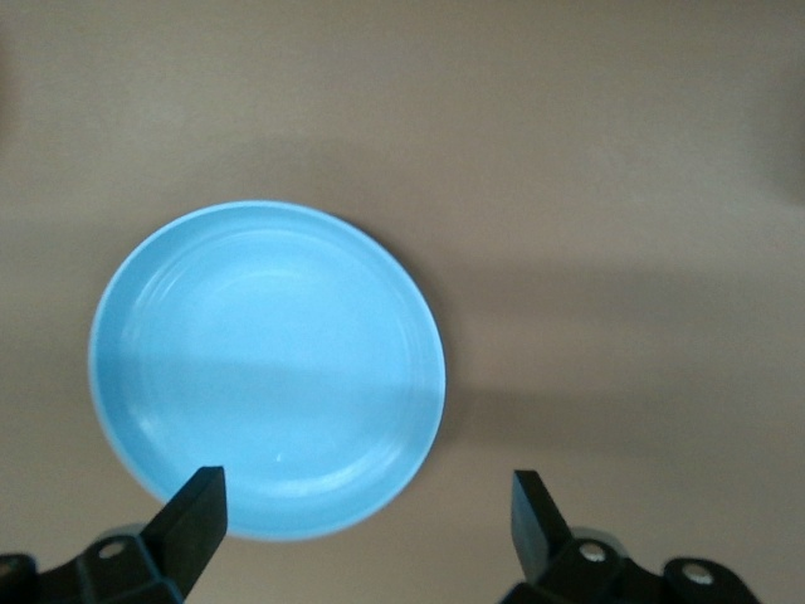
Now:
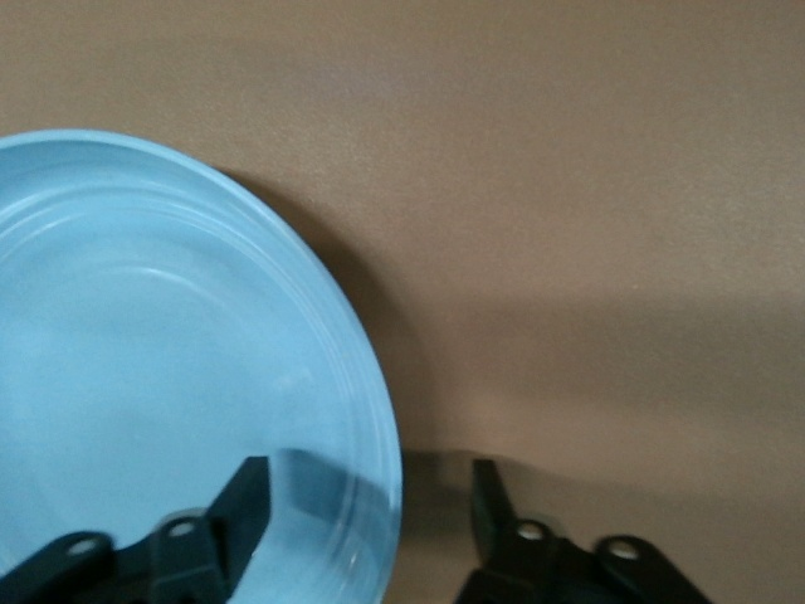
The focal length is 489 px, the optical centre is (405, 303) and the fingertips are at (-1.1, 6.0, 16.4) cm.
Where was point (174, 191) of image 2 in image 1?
[304, 229]
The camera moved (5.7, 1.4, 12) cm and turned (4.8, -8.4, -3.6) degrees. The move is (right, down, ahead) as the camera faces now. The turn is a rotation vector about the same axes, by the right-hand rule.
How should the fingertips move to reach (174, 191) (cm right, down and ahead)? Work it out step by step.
In image 1: (304, 229)
Lens distortion: small
With the camera's turn undone = (304, 229) rotated by (-4.8, 8.4, 3.6) degrees = (381, 268)
Shift in x = 381 - 174 = 207 px
Pixels from centre = 381 - 405 = -24 px
Depth = (focal length * move right - pixels from centre * move ahead) / shift = (489 * 5.7 - (-24) * 12) / 207 = (2787.3 - (-288)) / 207 = 3075.3 / 207 = 14.9 cm
Right of the camera = (x - centre x) * depth / focal length = (174 - 405) * 14.9 / 489 = -7.0 cm
Down from the camera = (y - centre y) * depth / focal length = (191 - 303) * 14.9 / 489 = -3.4 cm
Offset = (right, down, depth) - fingertips = (-7.0, -3.4, 14.9) - (-1.1, 6.0, 16.4) = (-5.9, -9.4, -1.5) cm
Between the fingers? no
